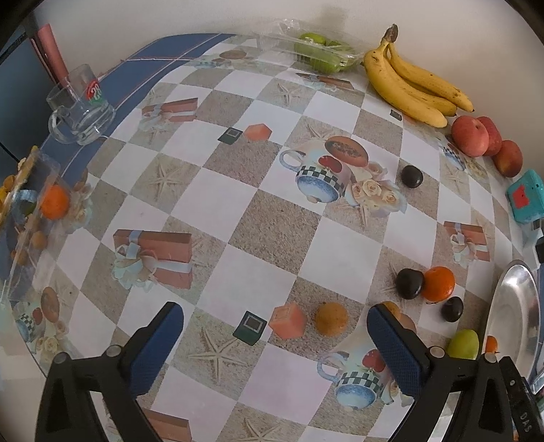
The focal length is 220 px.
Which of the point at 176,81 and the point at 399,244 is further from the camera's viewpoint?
the point at 176,81

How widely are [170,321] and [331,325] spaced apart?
4.51 inches

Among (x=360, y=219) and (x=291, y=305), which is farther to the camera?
(x=360, y=219)

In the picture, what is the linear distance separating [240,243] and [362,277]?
113 millimetres

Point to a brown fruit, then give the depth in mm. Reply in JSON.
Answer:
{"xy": [330, 318], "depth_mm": 149}

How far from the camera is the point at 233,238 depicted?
19.3 centimetres

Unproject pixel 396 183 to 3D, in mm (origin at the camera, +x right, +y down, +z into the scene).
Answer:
(142, -45, 223)

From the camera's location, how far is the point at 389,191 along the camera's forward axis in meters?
0.22

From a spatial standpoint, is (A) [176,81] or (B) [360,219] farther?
(A) [176,81]

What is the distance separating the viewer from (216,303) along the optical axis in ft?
0.56

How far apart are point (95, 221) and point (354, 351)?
0.979 ft

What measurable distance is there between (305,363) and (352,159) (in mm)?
211

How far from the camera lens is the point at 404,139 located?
24.9 centimetres

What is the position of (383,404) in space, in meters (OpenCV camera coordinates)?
(0.105, 0.168, 0.133)

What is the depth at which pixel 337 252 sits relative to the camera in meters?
0.19

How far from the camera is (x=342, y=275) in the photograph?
0.18 metres

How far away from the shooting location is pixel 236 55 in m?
0.32

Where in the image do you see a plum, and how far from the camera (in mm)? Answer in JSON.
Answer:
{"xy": [409, 283], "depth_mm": 161}

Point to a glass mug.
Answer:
(78,107)

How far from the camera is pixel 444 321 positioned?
163 millimetres
